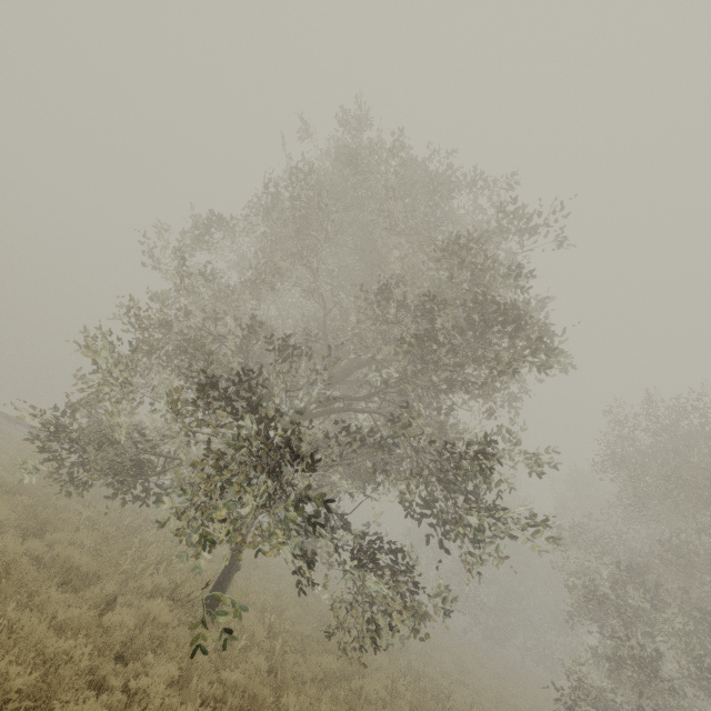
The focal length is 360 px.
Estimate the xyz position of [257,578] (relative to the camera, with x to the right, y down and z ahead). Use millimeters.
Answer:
(-4211, 9540, 15227)

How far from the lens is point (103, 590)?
704cm

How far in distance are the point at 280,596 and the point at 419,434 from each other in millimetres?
9798

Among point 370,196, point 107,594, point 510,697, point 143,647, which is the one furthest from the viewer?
point 510,697

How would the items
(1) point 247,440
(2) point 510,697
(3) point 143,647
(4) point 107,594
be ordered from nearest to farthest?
(1) point 247,440
(3) point 143,647
(4) point 107,594
(2) point 510,697

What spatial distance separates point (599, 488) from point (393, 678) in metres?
28.8

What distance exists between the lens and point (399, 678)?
33.9 feet

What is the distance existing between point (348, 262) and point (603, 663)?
20.2 meters

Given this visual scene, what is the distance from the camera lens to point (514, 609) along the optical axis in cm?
3144

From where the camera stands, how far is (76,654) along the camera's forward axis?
15.5 ft

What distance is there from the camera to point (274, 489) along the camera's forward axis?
221 inches

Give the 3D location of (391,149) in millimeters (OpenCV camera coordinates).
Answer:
(960, -5480, 9453)

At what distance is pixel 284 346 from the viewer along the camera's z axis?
7738mm

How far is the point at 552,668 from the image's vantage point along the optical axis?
3000 centimetres

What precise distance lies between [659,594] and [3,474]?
20.8m

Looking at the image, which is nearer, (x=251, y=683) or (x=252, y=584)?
(x=251, y=683)

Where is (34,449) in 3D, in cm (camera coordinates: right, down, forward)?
(-1504, 441, 1669)

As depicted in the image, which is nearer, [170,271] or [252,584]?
[170,271]

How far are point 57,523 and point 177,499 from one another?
18.3 meters

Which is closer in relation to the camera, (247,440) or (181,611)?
(247,440)

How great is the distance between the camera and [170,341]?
9.80 m
